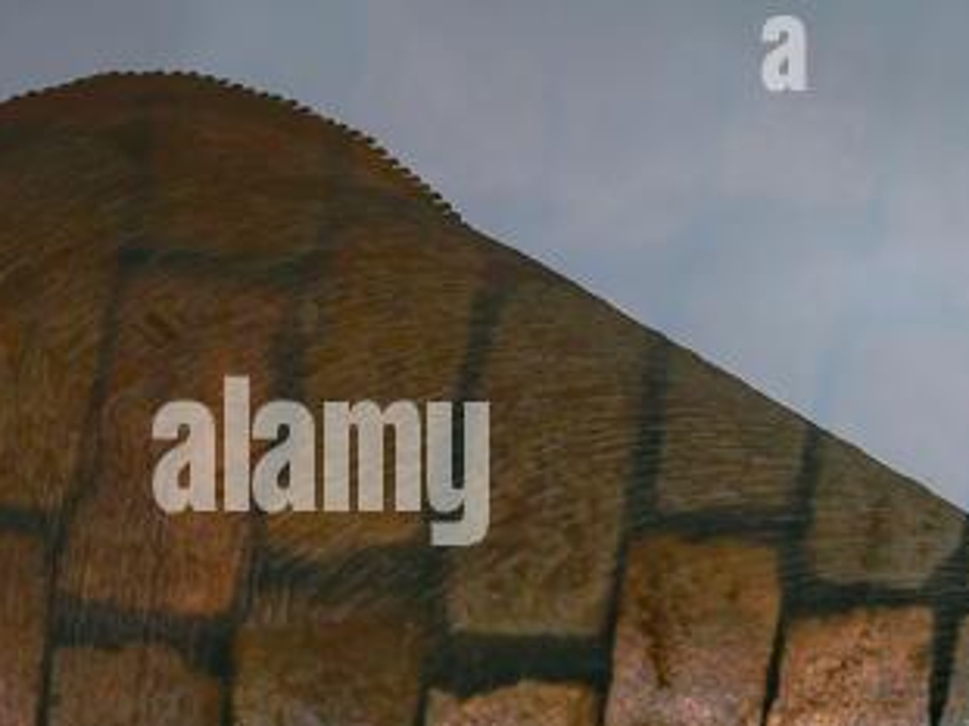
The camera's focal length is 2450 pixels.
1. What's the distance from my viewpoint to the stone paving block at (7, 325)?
Around 1.35 metres
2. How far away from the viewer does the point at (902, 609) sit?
Around 1.27 metres
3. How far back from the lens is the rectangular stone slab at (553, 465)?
Around 1.28 metres
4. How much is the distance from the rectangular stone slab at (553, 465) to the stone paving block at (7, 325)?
Around 0.31 metres
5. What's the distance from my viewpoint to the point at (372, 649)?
Around 1.29 metres
